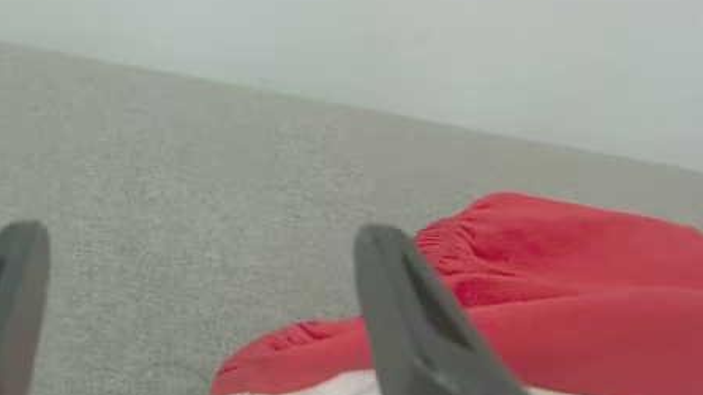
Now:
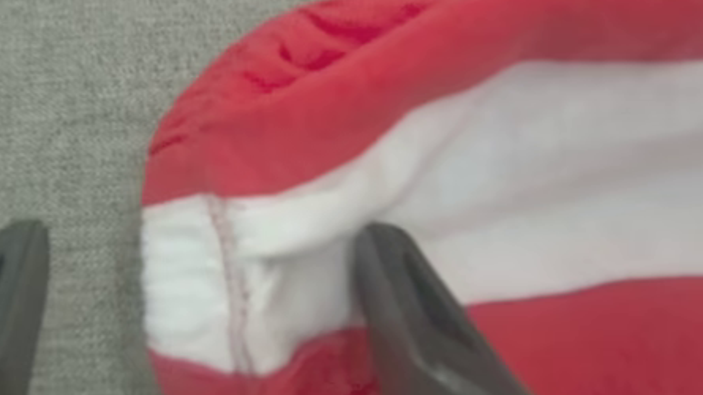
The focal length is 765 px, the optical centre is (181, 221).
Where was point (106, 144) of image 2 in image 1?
[174, 380]
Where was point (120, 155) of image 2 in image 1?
[181, 387]
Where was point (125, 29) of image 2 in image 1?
[191, 316]
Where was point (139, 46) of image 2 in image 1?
[198, 327]
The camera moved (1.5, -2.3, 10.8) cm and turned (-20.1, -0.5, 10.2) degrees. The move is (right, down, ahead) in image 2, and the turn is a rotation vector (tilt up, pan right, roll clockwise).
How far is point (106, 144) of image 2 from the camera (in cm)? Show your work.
Same point in image 1: (174, 380)
Lens distortion: small
Without the rotation = (174, 380) rotated by (20.1, 0.5, -10.2) degrees = (185, 108)
Shift in x = 185 − 106 = 79 px
Pixels from centre = 185 − 181 = 4 px
Depth = (focal length × move right − pixels from centre × move ahead) ÷ shift = (765 × 1.5 − 4 × 10.8) ÷ 79 = (1147.5 − 43.2) ÷ 79 = 1104.3 ÷ 79 = 14.0 cm
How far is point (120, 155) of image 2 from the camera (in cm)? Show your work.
Same point in image 1: (181, 387)
Lens distortion: small
Without the rotation = (181, 387) rotated by (20.1, 0.5, -10.2) degrees = (193, 114)
Shift in x = 193 − 120 = 73 px
Pixels from centre = 193 − 181 = 12 px
Depth = (focal length × move right − pixels from centre × move ahead) ÷ shift = (765 × 1.5 − 12 × 10.8) ÷ 73 = (1147.5 − 129.6) ÷ 73 = 1017.9 ÷ 73 = 13.9 cm
